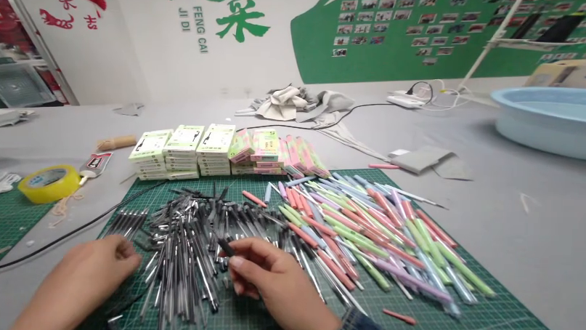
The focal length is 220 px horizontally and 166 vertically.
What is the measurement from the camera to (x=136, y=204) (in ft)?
1.489

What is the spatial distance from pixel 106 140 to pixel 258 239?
67.8 centimetres

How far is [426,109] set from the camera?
105.9 centimetres

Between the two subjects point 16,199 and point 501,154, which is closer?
point 16,199

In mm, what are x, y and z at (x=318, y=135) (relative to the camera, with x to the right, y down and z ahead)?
(80, -131, 770)

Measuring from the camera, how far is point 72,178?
0.463 m

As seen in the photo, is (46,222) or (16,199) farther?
(16,199)

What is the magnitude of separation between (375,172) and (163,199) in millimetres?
517

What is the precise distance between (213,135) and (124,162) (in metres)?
0.309

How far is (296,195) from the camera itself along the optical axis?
0.513 m

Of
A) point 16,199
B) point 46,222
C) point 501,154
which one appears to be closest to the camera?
point 46,222

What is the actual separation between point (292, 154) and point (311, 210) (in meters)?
0.189

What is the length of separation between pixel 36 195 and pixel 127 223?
0.889 ft

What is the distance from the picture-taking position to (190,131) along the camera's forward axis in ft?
1.822

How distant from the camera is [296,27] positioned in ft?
8.167

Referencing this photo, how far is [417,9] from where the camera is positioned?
2.604m

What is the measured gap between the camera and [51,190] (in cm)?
43.1

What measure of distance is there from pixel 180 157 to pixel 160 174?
3.48 inches

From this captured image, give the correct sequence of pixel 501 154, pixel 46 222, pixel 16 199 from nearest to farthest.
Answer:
pixel 46 222 → pixel 16 199 → pixel 501 154

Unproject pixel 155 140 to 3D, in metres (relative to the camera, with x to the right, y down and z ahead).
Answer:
(-0.352, -0.079, 0.516)

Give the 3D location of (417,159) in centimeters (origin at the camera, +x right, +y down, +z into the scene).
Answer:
(30.9, -2.7, 68.2)

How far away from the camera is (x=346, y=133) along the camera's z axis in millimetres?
811

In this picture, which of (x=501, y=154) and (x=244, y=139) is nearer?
(x=244, y=139)
